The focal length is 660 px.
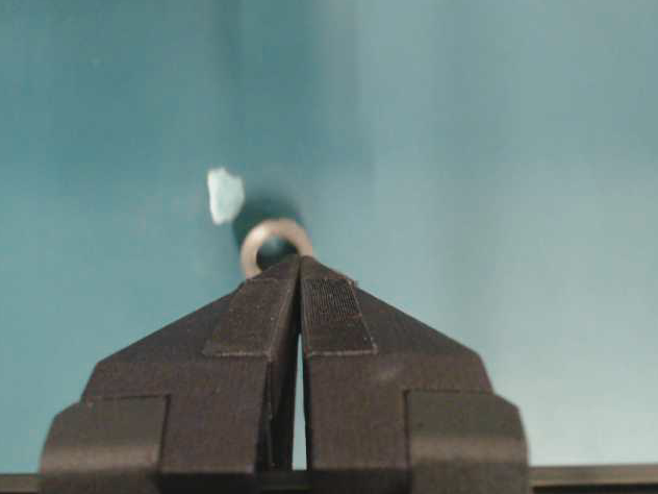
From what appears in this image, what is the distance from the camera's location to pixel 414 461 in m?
0.088

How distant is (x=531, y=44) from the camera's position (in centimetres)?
24.9

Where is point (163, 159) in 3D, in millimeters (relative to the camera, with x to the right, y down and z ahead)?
(-62, -33, 247)

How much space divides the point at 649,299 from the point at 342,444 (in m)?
0.216

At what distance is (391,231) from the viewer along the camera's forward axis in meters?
0.255

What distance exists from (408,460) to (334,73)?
184 mm

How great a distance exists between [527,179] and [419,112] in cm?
4.9

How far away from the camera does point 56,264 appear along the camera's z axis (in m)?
0.249

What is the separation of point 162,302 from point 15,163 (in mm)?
75

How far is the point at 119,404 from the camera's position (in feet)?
0.288

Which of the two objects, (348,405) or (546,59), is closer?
(348,405)

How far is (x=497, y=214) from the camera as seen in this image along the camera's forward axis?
0.257 m

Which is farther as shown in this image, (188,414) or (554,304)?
(554,304)

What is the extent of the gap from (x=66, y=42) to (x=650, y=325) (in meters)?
0.250

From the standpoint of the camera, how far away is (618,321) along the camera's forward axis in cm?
26.5

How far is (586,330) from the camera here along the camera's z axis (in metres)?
0.265

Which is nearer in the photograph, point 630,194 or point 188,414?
point 188,414

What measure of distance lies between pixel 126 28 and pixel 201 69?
30 mm

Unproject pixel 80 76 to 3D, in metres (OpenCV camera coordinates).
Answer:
(-0.091, -0.063, 0.241)

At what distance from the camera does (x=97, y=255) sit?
0.820ft

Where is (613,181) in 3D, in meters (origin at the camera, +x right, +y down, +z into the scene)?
(0.110, -0.025, 0.258)
